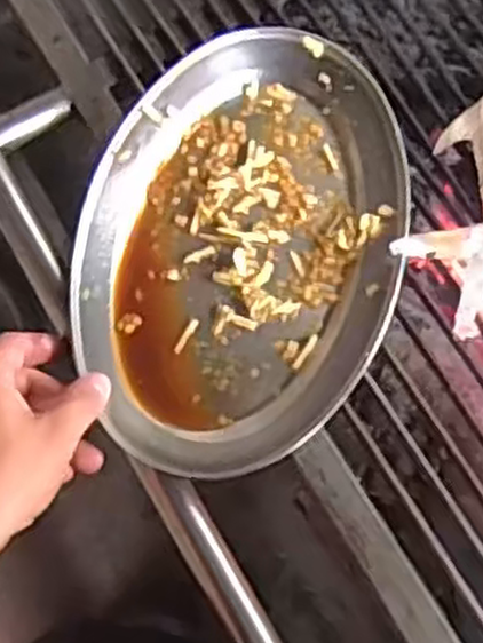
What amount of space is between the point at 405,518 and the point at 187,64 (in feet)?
1.037

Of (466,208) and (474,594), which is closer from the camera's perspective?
(474,594)

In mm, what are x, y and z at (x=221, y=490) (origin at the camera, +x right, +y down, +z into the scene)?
(-30, 249, 1383)

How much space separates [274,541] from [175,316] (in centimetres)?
88.3

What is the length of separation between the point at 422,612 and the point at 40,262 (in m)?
0.311

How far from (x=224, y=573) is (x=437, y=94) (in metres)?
0.348

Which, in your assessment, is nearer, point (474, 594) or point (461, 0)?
point (474, 594)

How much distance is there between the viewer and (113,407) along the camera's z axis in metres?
0.549

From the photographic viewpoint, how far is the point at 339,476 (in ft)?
1.789

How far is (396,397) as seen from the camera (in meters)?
0.558

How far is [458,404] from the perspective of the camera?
0.562 meters

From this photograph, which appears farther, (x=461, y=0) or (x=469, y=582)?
(x=461, y=0)

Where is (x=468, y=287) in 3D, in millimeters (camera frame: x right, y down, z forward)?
(143, -22, 574)

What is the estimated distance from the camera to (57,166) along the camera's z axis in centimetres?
72.8

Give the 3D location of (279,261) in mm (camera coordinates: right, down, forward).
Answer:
(24, -38, 572)

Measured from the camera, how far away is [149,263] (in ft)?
1.888

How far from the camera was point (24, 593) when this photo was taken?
4.510ft

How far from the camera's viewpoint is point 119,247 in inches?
22.67

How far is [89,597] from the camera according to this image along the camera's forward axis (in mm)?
1365

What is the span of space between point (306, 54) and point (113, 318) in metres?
0.216
